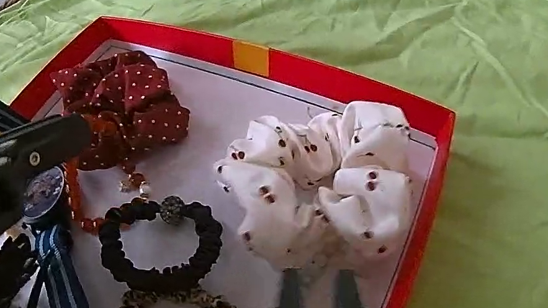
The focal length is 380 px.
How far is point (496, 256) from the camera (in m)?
0.172
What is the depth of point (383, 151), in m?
0.153
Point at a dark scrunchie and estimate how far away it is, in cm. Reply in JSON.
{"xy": [172, 280], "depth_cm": 14.8}
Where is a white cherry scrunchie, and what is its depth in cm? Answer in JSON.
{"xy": [349, 158], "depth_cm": 15.6}
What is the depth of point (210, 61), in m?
0.238
